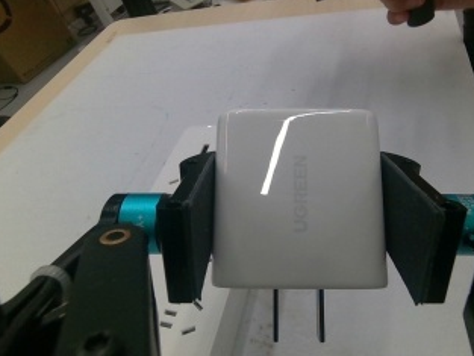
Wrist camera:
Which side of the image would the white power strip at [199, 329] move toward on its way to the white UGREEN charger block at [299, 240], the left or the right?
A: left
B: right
B
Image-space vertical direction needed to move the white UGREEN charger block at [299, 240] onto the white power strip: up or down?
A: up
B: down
B
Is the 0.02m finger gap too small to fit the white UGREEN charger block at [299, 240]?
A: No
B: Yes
B
